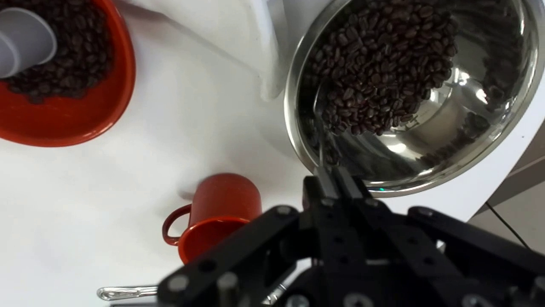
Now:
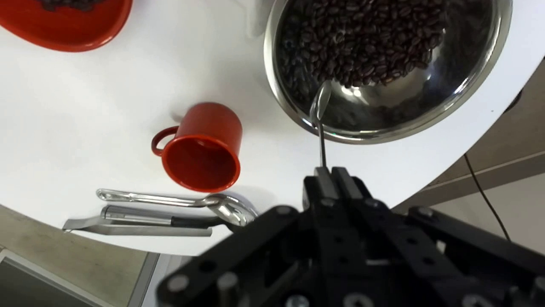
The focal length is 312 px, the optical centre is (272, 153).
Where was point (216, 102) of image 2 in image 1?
[229, 172]
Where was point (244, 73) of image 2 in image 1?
[258, 137]
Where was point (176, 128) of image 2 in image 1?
[189, 208]
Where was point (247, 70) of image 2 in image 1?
[261, 134]
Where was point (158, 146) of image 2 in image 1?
[170, 233]
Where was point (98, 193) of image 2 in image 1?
[100, 294]
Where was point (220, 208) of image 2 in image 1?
hidden
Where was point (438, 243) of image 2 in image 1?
on the gripper
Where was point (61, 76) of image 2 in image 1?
[52, 171]
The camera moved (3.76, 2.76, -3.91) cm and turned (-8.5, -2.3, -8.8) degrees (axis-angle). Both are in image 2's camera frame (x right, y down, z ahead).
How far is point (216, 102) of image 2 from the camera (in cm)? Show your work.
Match in image 1: (229, 172)
Lens distortion: small
Without the rotation = (229, 172) rotated by (8.5, 2.3, 8.8) degrees = (243, 120)
Disparity in x = 243 - 216 = 27 px
Pixels from centre = 243 - 272 = -29 px
Depth = (focal length · move right - pixels from centre · move ahead) / disparity = (312 · 3.76 - (-29) · (-3.91)) / 27 = (1173.12 - 113.39) / 27 = 1059.73 / 27 = 39.2 cm
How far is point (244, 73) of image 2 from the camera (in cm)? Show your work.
Match in image 1: (258, 137)
Lens distortion: small
Without the rotation = (258, 137) rotated by (8.5, 2.3, 8.8) degrees = (277, 89)
Disparity in x = 277 - 244 = 33 px
Pixels from centre = 277 - 272 = 5 px
Depth = (focal length · move right - pixels from centre · move ahead) / disparity = (312 · 3.76 - 5 · (-3.91)) / 33 = (1173.12 - (-19.55)) / 33 = 1192.67 / 33 = 36.1 cm
